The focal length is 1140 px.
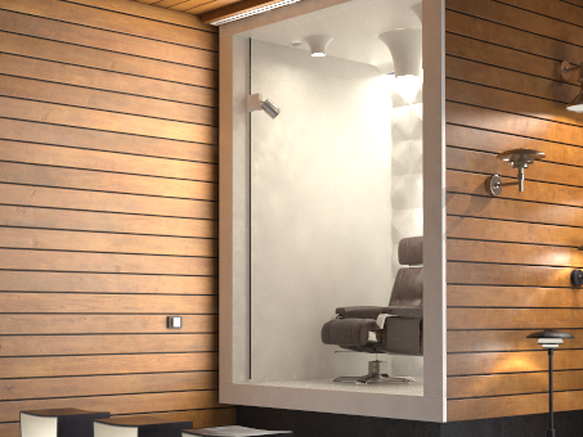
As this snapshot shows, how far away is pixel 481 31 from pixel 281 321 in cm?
256

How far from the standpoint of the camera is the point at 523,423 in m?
7.34

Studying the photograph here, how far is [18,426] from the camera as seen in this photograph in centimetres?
692

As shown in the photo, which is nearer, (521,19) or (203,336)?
(521,19)

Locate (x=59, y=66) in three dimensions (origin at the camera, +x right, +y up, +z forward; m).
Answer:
(-1.48, 0.97, 7.32)

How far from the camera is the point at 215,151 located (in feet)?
26.8

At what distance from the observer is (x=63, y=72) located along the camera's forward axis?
7333 mm

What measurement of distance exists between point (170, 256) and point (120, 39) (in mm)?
1498

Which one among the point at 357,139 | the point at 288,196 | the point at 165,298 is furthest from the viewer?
the point at 357,139

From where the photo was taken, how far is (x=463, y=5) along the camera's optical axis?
6887mm

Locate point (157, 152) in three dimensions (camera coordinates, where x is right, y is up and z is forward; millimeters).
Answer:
(-916, 451, 7805)

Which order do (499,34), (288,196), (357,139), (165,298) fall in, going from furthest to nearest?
(357,139)
(288,196)
(165,298)
(499,34)

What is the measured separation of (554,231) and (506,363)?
3.20ft

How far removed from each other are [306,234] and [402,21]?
1722 mm

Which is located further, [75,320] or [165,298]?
[165,298]

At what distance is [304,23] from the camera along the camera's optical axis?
782cm

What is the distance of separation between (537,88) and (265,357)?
8.64ft

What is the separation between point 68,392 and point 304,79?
2.97 metres

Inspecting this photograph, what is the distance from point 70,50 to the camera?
24.2ft

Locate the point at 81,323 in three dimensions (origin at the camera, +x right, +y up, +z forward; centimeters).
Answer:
(-135, -68, 729)

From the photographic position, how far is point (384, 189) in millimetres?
9101

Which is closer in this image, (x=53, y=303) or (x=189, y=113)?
(x=53, y=303)

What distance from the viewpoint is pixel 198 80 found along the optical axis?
8096mm
